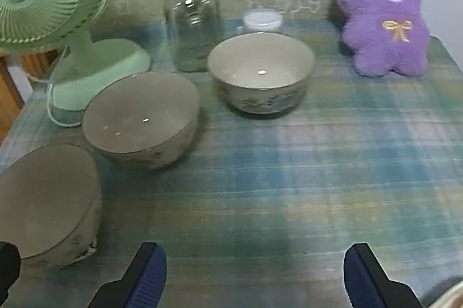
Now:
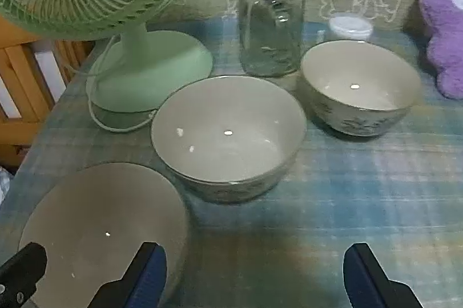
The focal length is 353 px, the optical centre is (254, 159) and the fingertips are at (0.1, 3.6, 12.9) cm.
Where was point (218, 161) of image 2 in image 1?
[139, 143]
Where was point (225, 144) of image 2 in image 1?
[144, 128]
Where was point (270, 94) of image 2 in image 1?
[177, 85]
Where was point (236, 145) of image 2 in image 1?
[152, 129]
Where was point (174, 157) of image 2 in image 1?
[103, 143]
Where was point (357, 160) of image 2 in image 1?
[262, 135]
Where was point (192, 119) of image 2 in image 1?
[117, 110]
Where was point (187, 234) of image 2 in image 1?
[101, 202]
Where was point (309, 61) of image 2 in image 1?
[214, 54]
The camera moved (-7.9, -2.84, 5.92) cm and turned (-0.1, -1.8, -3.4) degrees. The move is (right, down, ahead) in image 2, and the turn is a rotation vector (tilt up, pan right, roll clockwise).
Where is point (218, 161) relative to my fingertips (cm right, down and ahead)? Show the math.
Same point in image 1: (139, 143)
Lens distortion: small
Without the rotation = (139, 143) rotated by (0.1, 1.8, 3.4) degrees = (152, 136)
Shift in x = 152 - 218 = -66 px
Pixels from centre = 152 - 254 = -102 px
Depth = (focal length × move right - pixels from centre × move ahead) / shift = (353 × (-7.9) - (-102) × 5.92) / (-66) = (-2788.7 - (-603.84)) / (-66) = -2184.86 / (-66) = 33.1 cm
Right of the camera = (x - centre x) × depth / focal length = (218 - 254) × 33.1 / 353 = -3.4 cm
Down from the camera = (y - centre y) × depth / focal length = (161 - 159) × 33.1 / 353 = 0.2 cm
Offset = (right, down, depth) - fingertips = (-3.4, 0.2, 33.1) - (0.1, 3.6, 12.9) = (-3.5, -3.4, 20.2) cm
Between the fingers? no
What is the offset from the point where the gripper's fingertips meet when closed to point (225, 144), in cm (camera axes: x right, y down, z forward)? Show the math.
Same point in image 1: (144, 128)
Lens distortion: small
Without the rotation = (144, 128) rotated by (0.1, 1.8, 3.4) degrees = (158, 122)
Shift in x = 158 - 225 = -67 px
Pixels from centre = 158 - 254 = -96 px
Depth = (focal length × move right - pixels from centre × move ahead) / shift = (353 × (-7.9) - (-96) × 5.92) / (-67) = (-2788.7 - (-568.32)) / (-67) = -2220.38 / (-67) = 33.1 cm
Right of the camera = (x - centre x) × depth / focal length = (225 - 254) × 33.1 / 353 = -2.7 cm
Down from the camera = (y - centre y) × depth / focal length = (144 - 159) × 33.1 / 353 = -1.4 cm
Offset = (right, down, depth) - fingertips = (-2.7, -1.4, 33.1) - (0.1, 3.6, 12.9) = (-2.8, -5.0, 20.2) cm
Between the fingers? no
